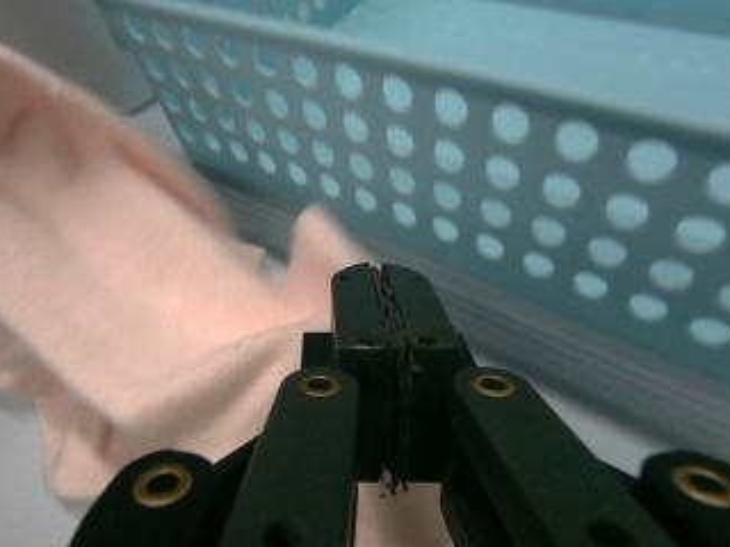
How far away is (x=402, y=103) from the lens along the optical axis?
5.08 inches

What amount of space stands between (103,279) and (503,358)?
0.117 meters

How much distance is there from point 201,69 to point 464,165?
0.317 feet

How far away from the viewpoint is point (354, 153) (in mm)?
156

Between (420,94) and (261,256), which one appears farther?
(261,256)

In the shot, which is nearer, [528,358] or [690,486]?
[690,486]

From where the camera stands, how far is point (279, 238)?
0.195 meters

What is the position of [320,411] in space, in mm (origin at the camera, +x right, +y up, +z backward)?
(-6, -18, -65)

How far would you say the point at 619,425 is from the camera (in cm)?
14.3

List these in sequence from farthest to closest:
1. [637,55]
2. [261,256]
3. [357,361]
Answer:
[637,55] → [261,256] → [357,361]

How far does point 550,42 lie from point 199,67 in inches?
7.19

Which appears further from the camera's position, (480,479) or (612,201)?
(612,201)

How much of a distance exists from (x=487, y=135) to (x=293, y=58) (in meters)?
0.058

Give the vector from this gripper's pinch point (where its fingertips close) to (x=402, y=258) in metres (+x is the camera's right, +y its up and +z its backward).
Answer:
(0.012, 0.014, -0.070)

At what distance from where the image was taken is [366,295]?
0.293 feet

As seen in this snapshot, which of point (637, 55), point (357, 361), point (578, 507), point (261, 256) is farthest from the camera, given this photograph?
point (637, 55)

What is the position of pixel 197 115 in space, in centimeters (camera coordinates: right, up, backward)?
(-6.6, 6.3, -19.1)

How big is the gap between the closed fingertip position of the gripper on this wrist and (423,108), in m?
0.054

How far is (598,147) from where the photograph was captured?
109mm

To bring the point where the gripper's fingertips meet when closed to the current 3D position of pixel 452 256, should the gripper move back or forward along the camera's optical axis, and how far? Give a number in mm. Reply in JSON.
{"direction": "forward", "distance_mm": 56}

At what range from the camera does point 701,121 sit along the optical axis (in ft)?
0.306

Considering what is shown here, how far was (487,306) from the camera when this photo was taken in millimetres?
169

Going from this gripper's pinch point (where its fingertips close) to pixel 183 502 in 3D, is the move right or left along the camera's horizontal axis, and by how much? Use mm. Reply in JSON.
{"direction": "left", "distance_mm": 21}

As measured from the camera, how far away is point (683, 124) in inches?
3.71

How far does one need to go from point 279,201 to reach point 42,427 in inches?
4.65

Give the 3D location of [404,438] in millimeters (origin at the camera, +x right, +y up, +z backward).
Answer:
(6, -26, -77)
